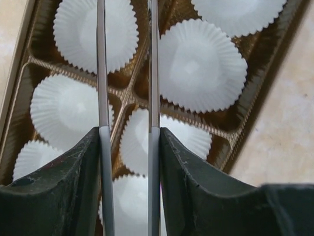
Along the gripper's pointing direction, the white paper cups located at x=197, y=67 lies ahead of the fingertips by 0.100m.
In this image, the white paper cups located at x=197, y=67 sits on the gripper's right.
